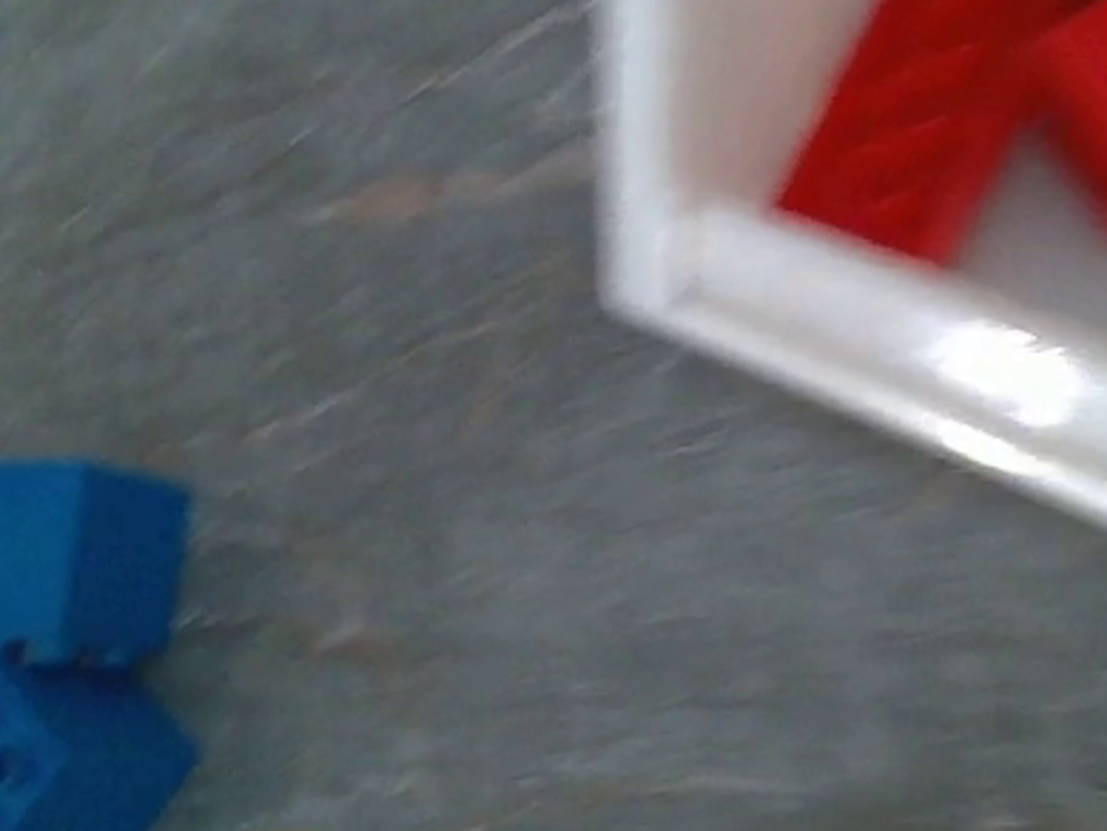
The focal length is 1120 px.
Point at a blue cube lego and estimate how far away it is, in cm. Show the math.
Location: (72, 542)
Edge pixels: (52, 664), (88, 462)
Apparent size = sqrt((88 - 52)**2 + (664 - 462)**2) = 205 px
True size ~ 4.3 cm
Depth = focal length * true size / apparent size = 1120 * 4.3 / 205 = 23.5 cm
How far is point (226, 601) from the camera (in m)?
0.256
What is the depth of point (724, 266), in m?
0.189
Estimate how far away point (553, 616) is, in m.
0.230
